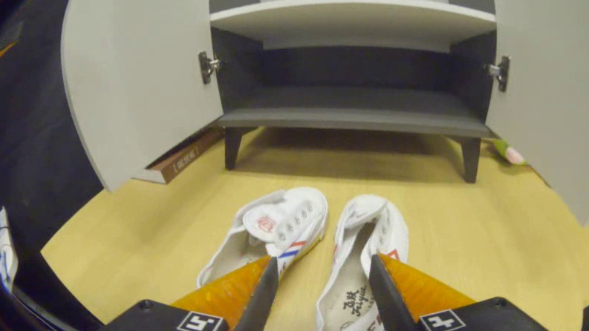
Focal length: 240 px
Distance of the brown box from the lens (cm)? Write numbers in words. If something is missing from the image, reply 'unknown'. Forty-seven centimetres.
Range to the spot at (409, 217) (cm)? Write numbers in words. Thirty centimetres.
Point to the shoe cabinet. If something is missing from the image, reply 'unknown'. (352, 110)
